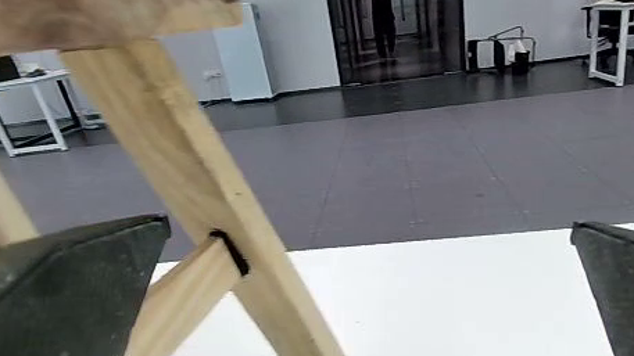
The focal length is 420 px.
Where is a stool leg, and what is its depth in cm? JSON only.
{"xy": [196, 219], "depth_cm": 20.8}
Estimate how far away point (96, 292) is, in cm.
7.3
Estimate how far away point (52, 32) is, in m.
0.11
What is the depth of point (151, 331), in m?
0.14
